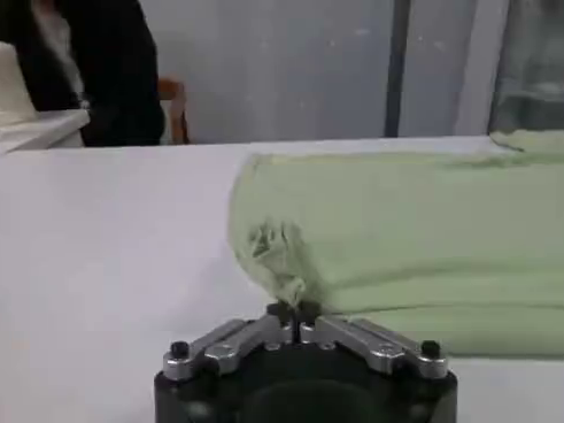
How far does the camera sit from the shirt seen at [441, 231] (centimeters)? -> Close to 28.7 cm.
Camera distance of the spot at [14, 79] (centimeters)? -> About 68.2 cm from the camera.
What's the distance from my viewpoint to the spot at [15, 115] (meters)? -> It's about 0.696 m away.
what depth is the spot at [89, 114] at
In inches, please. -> I'd say 32.9 in.
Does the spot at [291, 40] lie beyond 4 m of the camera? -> Nope.
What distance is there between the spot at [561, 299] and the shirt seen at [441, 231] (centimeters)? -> Straight line: 8.6 cm.
